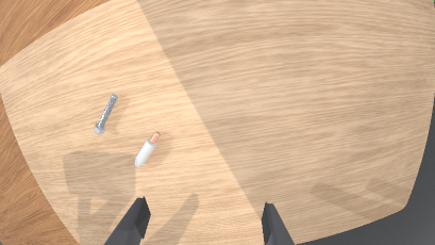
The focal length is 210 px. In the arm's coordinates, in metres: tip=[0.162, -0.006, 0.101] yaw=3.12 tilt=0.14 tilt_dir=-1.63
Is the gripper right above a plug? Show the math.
Plug: pixel (147, 149)
Going straight down, the gripper lands at: (211, 145)
Gap right in the picture ≈ -0.055 m
Gap up in the picture ≈ 0.000 m
Picture right, in the arm's axes = (cos(yaw), sin(yaw)) = (cos(3.12), sin(3.12)) = (-1.000, 0.022)
Picture up, in the arm's axes = (-sin(yaw), cos(yaw)) = (-0.022, -1.000)
Move = gap right * picture right + gap up * picture up = -0.055 * (-1.000, 0.022) + 0.000 * (-0.022, -1.000) = (0.055, -0.001) m
New position = tip + move = (0.162, -0.006) + (0.055, -0.001) = (0.217, -0.007) m
Length of the move = sqrt(0.055^2 + (-0.001)^2) = 0.055 m
Lined up (within 0.02 m)? 0.055 >= 0.02, so no
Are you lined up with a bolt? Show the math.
Bolt: pixel (105, 115)
Going straight down, the gripper lands at: (211, 145)
Gap right in the picture ≈ -0.092 m
Gap up in the picture ≈ 0.029 m
Picture right, in the arm's axes = (cos(yaw), sin(yaw)) = (cos(3.12), sin(3.12)) = (-1.000, 0.022)
Picture up, in the arm's axes = (-sin(yaw), cos(yaw)) = (-0.022, -1.000)
Move = gap right * picture right + gap up * picture up = -0.092 * (-1.000, 0.022) + 0.029 * (-0.022, -1.000) = (0.091, -0.031) m
New position = tip + move = (0.162, -0.006) + (0.091, -0.031) = (0.253, -0.037) m
Length of the move = sqrt(0.091^2 + (-0.031)^2) = 0.096 m
Lined up (within 0.02 m)? 0.096 >= 0.02, so no
